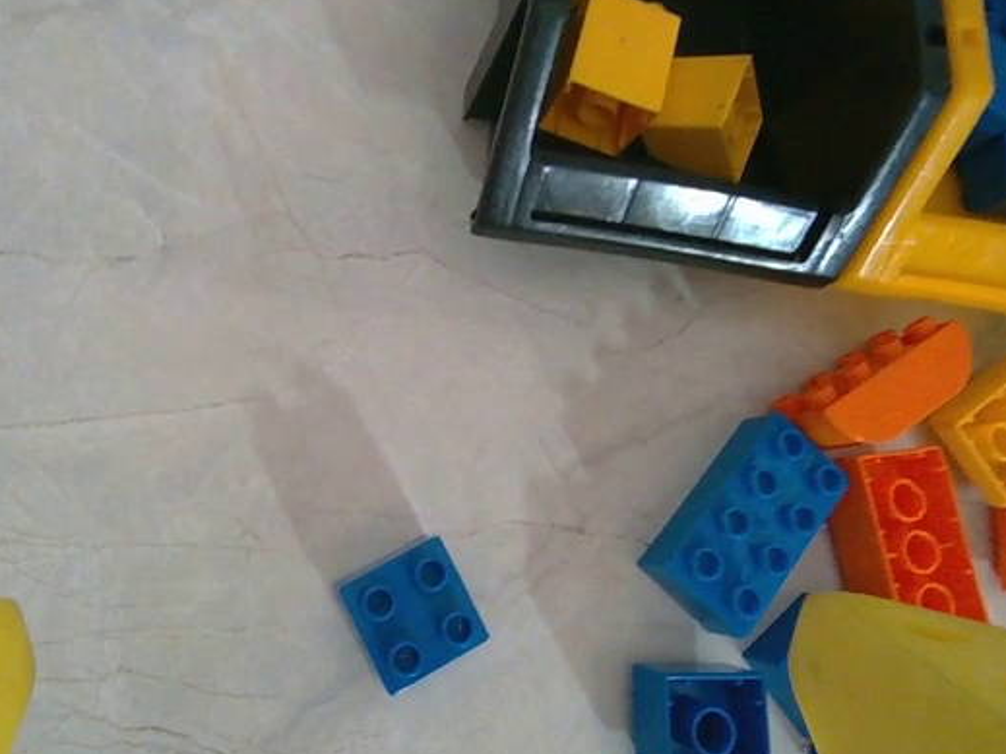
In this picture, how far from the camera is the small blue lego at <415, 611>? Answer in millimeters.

214 mm from the camera.

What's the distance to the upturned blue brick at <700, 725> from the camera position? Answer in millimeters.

I'd say 213 mm.

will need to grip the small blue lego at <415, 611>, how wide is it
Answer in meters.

Somewhere near 0.033 m.

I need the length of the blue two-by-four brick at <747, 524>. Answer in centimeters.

Roughly 6.5 cm at its longest.

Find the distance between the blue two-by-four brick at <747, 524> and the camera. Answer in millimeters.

I'd say 225 mm.

